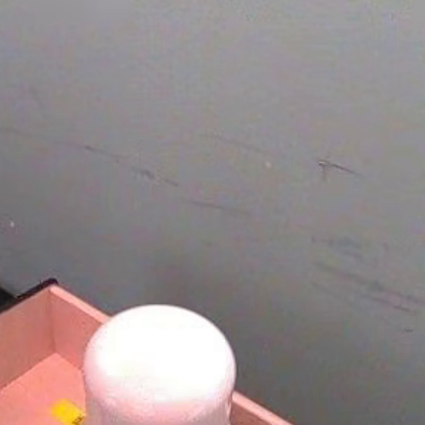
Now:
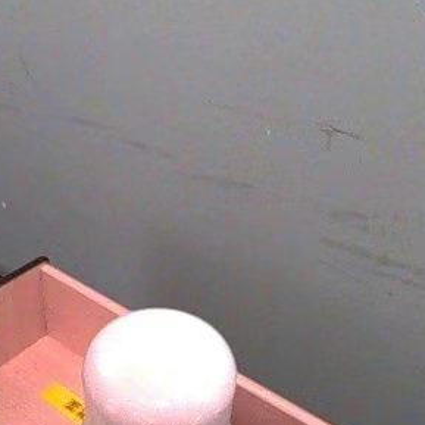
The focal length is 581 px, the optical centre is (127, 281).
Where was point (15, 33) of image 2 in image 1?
[26, 63]
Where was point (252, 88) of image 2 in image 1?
[252, 123]
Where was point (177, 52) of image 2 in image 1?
[181, 87]
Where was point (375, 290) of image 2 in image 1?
[368, 314]
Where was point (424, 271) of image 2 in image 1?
[414, 297]
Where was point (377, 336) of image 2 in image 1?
[370, 357]
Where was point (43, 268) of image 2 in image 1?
[52, 289]
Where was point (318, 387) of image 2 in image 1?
[314, 405]
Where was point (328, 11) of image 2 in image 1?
[324, 55]
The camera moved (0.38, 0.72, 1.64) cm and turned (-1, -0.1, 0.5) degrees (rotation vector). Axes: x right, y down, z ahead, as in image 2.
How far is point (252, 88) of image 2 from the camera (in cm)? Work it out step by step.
Match in image 1: (252, 123)
Lens distortion: small
Without the rotation = (252, 123) rotated by (1, 0.1, -0.5) degrees = (252, 111)
Disparity in y = 111 − 88 = 23 px
Pixels from centre = 111 − 281 = -170 px
Depth = (focal length × move down − pixels from centre × move ahead) / disparity = (581 × 0.72 − (-170) × 1.64) / 23 = (418.32 − (-278.8)) / 23 = 697.12 / 23 = 30.3 cm
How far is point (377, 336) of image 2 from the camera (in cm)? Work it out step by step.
Match in image 1: (370, 357)
Lens distortion: small
Without the rotation = (370, 357) rotated by (1, 0.1, -0.5) degrees = (371, 345)
Disparity in y = 345 − 336 = 9 px, too small to triangulate
Depth ≈ 31.9 cm
